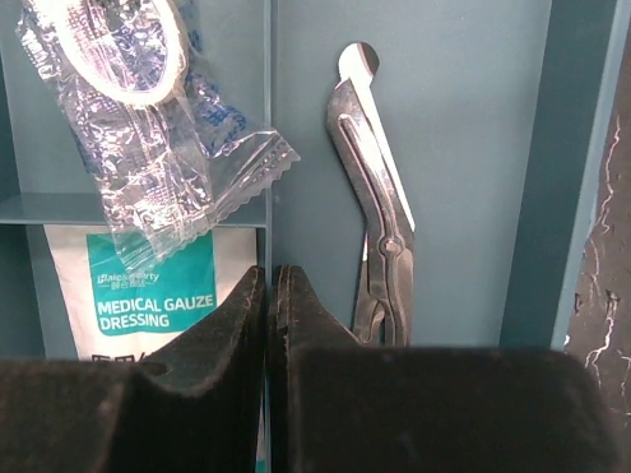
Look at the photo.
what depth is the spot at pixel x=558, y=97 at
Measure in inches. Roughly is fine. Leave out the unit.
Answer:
5
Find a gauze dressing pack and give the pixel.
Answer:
x=152, y=291
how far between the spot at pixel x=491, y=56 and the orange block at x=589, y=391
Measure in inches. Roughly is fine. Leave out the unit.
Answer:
Orange block not found
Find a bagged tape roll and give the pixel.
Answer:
x=120, y=23
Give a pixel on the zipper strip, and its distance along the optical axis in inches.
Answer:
Not in the image
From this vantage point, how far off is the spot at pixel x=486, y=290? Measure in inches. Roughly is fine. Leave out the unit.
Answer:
6
